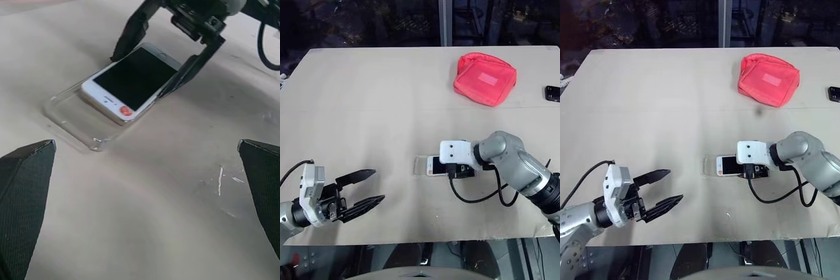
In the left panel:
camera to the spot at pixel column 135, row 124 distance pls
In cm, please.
It's about 23.2cm away.
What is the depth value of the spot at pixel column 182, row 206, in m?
Roughly 0.183m from the viewpoint.
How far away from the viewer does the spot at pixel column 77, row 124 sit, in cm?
20.7cm.
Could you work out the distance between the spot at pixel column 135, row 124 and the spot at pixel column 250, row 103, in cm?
Straight line: 17.3cm.
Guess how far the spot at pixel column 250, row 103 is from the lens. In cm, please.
It's roughly 32.8cm from the lens.
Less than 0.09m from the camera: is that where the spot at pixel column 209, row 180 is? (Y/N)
N.
